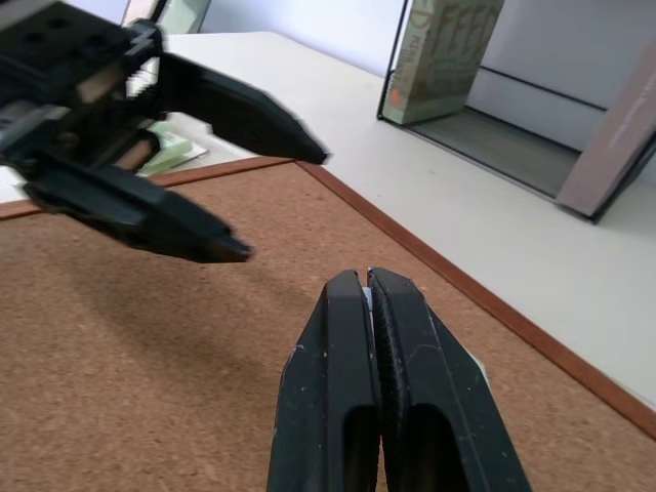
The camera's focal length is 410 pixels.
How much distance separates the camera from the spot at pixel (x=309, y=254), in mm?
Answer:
about 274 millimeters
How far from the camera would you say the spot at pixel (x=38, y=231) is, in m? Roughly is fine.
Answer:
about 0.25 meters
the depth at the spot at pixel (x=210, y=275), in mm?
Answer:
about 244 millimeters
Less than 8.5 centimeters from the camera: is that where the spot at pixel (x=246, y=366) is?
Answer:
no
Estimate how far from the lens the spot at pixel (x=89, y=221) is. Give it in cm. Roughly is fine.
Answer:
about 14 centimeters
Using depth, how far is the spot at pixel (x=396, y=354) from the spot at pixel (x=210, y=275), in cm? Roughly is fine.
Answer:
about 19 centimeters
